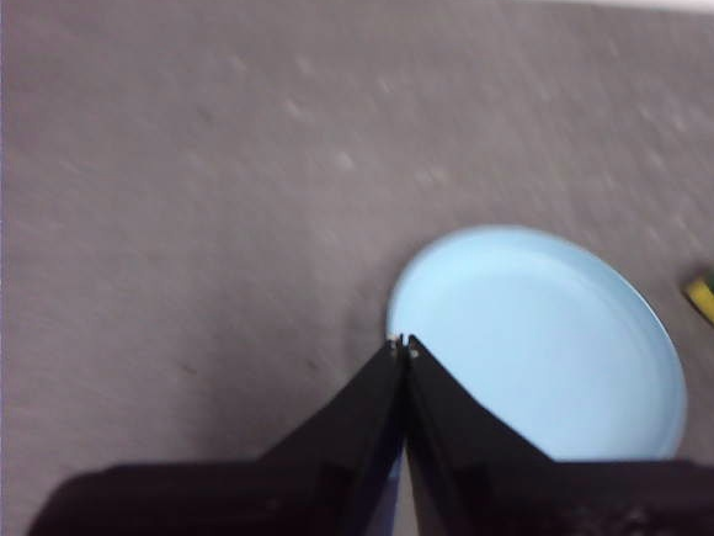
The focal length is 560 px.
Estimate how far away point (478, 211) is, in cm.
48.2
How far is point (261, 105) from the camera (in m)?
0.514
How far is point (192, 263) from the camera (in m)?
0.392
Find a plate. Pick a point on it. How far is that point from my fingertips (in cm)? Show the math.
Where the fingertips would meet: at (403, 354), depth ≈ 13.3 cm
Plate: at (550, 339), depth ≈ 40.4 cm
Forward = object depth - fingertip depth = 40.4 - 13.3 = 27.1 cm
Right of the fingertips ≈ 10.7 cm
Down from the fingertips ≈ 4.4 cm
Distance = √(forward² + right² + down²) = √(27.1² + 10.7² + 4.4²) = 29.5 cm
